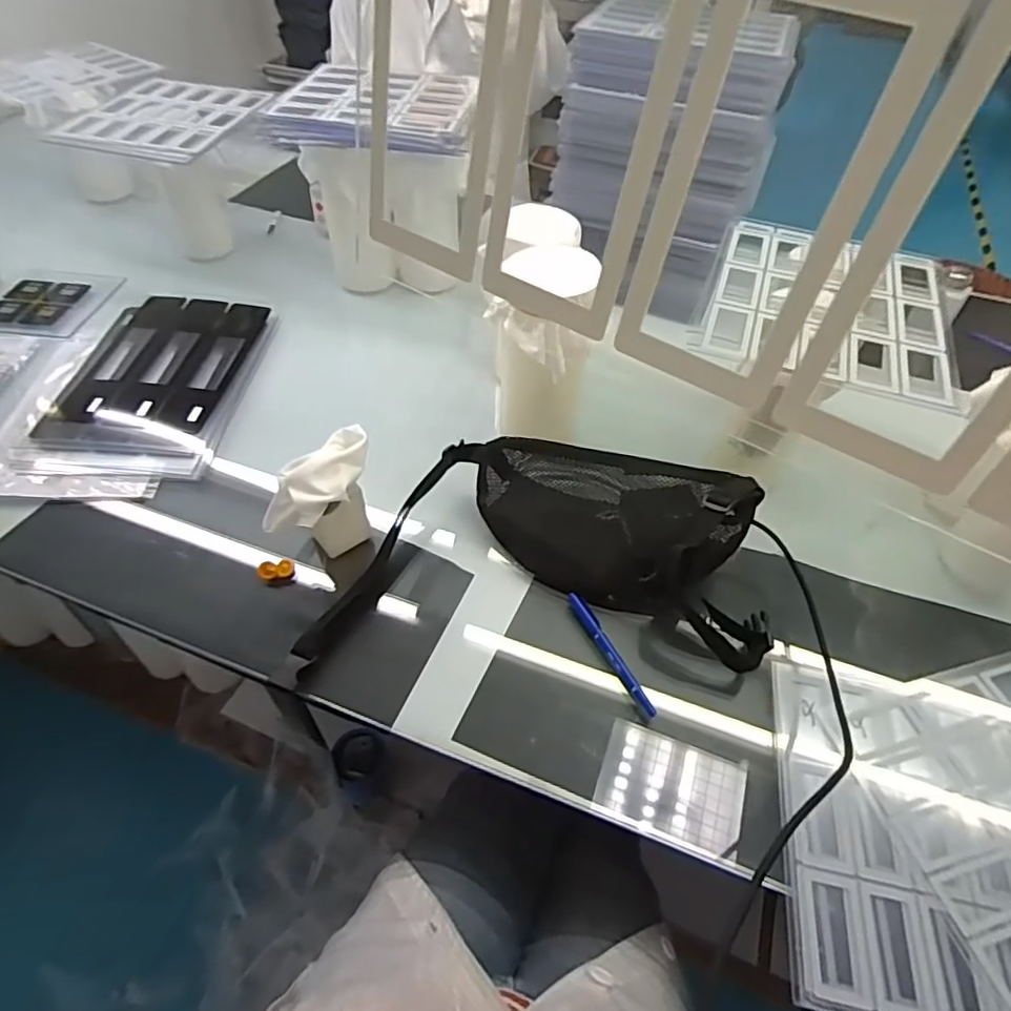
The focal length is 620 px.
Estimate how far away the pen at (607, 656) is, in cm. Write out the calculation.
Edge pixels: (569, 594), (653, 718)
Physical span parallel to the image plane ≈ 14.3 cm
Apparent span = √((653 − 569)² + (718 − 594)²) = 150 px
Distance = focal length × physical span ÷ apparent span = 620 × 14.3 ÷ 150 = 59.1 cm
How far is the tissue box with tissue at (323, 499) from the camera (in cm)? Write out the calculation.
Edge pixels: (337, 430), (336, 558)
Physical span parallel to the image plane ≈ 12.8 cm
Apparent span = √((337 − 336)² + (558 − 430)²) = 128 px
Distance = focal length × physical span ÷ apparent span = 620 × 12.8 ÷ 128 = 62.0 cm
